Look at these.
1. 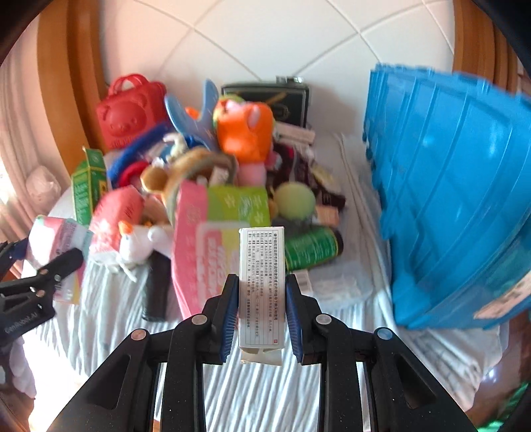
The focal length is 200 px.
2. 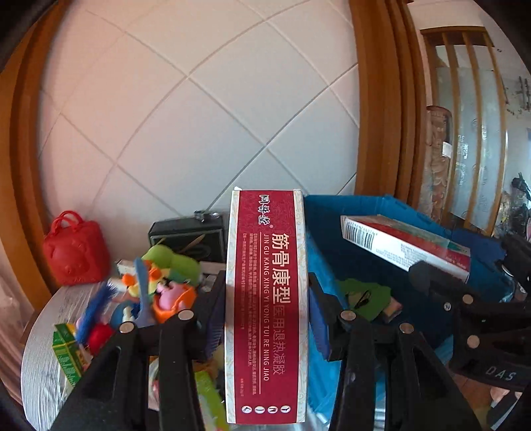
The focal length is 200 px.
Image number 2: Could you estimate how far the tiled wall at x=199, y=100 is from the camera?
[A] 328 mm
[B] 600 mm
B
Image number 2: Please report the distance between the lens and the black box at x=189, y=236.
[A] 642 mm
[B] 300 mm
A
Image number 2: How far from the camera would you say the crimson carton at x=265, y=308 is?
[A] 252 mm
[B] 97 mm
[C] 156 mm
B
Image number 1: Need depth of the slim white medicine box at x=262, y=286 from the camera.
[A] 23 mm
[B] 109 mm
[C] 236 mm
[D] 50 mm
B
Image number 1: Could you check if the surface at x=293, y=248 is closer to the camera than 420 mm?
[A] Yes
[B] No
A
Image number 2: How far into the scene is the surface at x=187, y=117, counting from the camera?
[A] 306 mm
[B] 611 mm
B
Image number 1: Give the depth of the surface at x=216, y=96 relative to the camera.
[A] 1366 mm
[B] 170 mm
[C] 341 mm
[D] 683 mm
C
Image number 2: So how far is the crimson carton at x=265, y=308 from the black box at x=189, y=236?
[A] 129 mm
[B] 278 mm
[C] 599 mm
C
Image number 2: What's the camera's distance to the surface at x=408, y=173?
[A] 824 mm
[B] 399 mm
A
